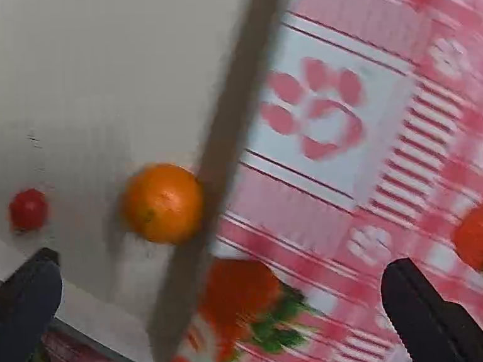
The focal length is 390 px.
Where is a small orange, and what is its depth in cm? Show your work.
Position in the image: (161, 203)
Edges: (122, 203), (202, 203)
Apparent size = 202 - 122 = 80 px
Physical size ~ 3.5 cm
Distance = focal length * physical size / apparent size = 390 * 3.5 / 80 = 17.1 cm
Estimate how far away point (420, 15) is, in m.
0.157
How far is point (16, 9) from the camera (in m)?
0.211
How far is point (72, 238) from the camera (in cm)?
21.0
